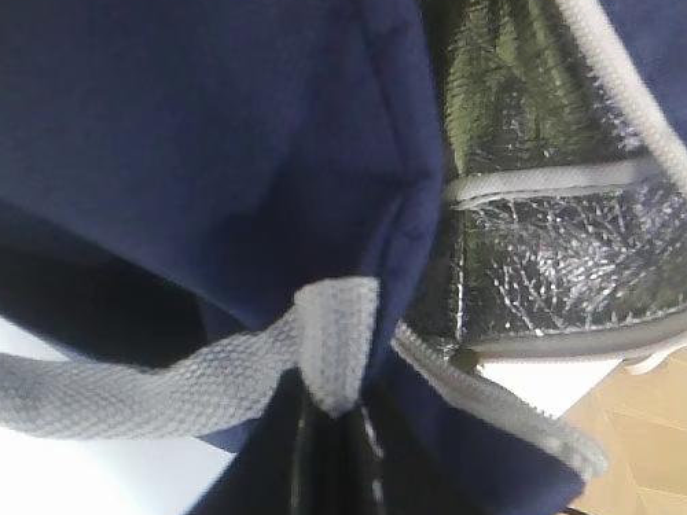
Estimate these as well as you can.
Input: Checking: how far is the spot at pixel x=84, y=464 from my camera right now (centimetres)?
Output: Along the camera's viewing axis, the spot at pixel x=84, y=464 is 25.6 centimetres out.
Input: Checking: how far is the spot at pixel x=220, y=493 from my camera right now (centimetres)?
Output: Along the camera's viewing axis, the spot at pixel x=220, y=493 is 7.9 centimetres out.
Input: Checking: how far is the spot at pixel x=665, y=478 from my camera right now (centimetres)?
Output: Along the camera's viewing axis, the spot at pixel x=665, y=478 is 159.7 centimetres out.
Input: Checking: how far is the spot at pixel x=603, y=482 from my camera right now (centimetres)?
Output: Along the camera's viewing axis, the spot at pixel x=603, y=482 is 151.1 centimetres out.
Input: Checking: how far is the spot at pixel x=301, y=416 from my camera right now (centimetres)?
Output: Along the camera's viewing axis, the spot at pixel x=301, y=416 is 9.8 centimetres out.
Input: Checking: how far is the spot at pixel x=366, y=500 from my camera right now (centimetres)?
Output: Along the camera's viewing axis, the spot at pixel x=366, y=500 is 8.1 centimetres out.
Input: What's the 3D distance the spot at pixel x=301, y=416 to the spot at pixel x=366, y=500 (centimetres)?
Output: As the crow flies, the spot at pixel x=301, y=416 to the spot at pixel x=366, y=500 is 2.0 centimetres.
